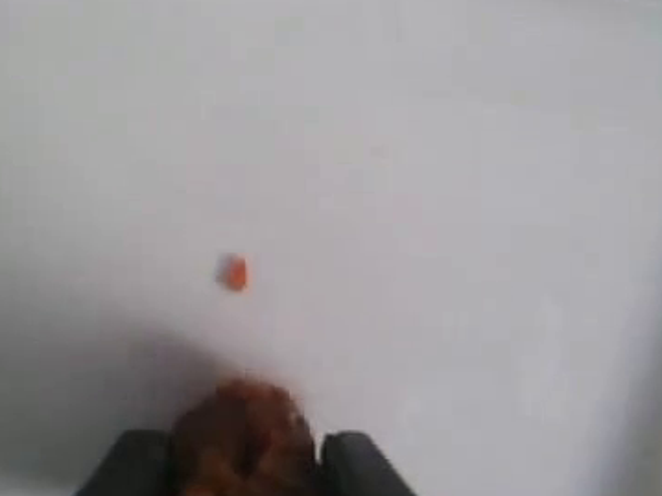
> For this image, determine the depth of the tray floor near column 26, row 118. Measure in centimetres. Reply in plain English.
About 11.7 centimeters.
> What's the camera depth reading for point column 434, row 334 in centimetres? Reply in plain English.
The camera is 12.8 centimeters from point column 434, row 334.
> Calculate the distance from point column 552, row 225 to the tray floor near column 26, row 118. Measure in centimetres. Reply in plain English.
I'd say 7.1 centimeters.
